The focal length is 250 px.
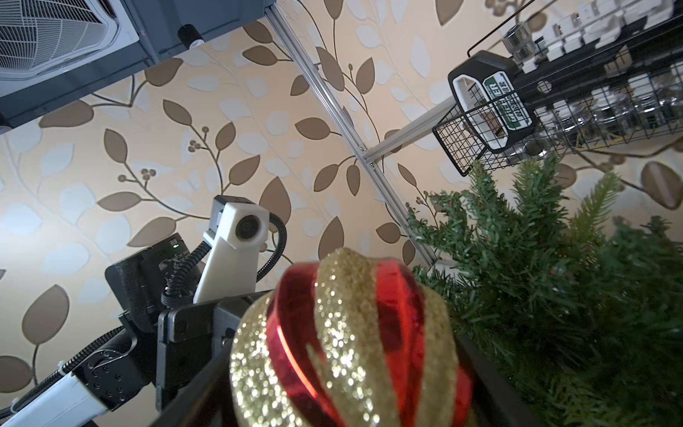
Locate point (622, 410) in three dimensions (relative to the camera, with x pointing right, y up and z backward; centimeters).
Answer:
(14.4, -9.5, -13.2)

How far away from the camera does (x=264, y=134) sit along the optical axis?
777mm

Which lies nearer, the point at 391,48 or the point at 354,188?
the point at 391,48

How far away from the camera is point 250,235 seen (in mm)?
227

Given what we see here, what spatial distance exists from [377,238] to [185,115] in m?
0.683

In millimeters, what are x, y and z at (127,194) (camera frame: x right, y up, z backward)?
(-552, 47, -651)

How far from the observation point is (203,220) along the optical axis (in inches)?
27.81

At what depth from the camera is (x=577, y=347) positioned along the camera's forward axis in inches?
6.29

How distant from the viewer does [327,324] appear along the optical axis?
0.064 metres

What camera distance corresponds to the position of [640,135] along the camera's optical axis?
0.221m

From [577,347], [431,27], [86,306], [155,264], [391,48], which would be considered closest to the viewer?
[577,347]

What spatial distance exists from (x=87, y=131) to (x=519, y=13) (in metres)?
0.934

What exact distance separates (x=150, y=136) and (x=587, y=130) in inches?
34.43

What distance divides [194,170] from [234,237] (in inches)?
23.54

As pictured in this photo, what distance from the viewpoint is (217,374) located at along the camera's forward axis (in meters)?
0.067

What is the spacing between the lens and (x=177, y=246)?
25.9 cm

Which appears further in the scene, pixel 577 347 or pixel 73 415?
pixel 73 415

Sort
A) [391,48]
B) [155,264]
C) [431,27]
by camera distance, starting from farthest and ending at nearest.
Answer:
[391,48]
[431,27]
[155,264]

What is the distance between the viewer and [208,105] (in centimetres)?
72.7

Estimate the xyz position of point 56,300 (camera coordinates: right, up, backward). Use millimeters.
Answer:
(-667, -190, -595)

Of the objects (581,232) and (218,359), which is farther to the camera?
(581,232)

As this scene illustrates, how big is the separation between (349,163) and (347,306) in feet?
2.707

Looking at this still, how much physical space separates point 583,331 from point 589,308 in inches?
0.67
